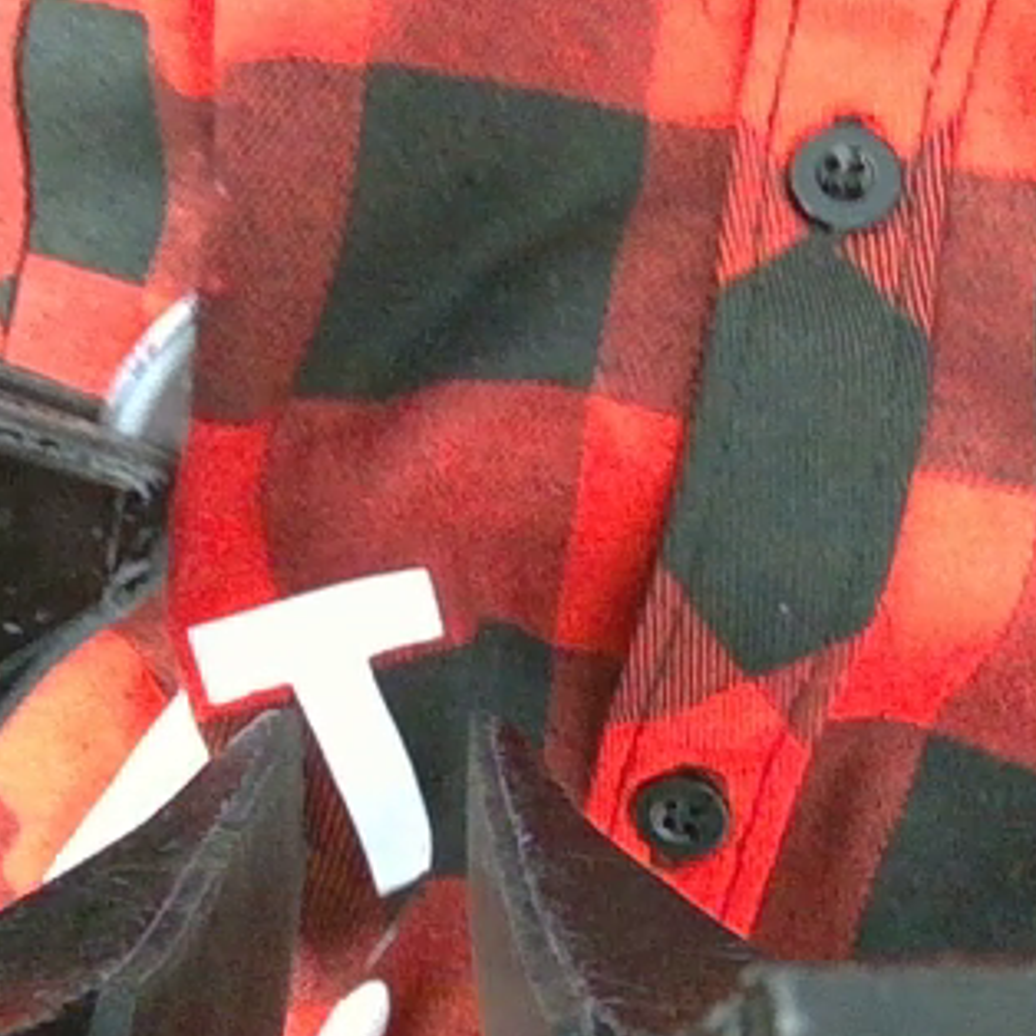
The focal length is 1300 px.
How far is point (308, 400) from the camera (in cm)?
14.7
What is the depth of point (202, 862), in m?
0.099
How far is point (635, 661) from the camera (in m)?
0.155
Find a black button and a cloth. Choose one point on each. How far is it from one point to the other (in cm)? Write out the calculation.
Black button: pixel (842, 176), depth ≈ 14.5 cm
Cloth: pixel (998, 526), depth ≈ 13.8 cm
Difference across the image ≈ 4.2 cm
Depth difference = 14.5 − 13.8 = 0.7 cm
Distance = √(difference across the image² + depth difference²) = √(4.2² + 0.7²) = 4.3 cm
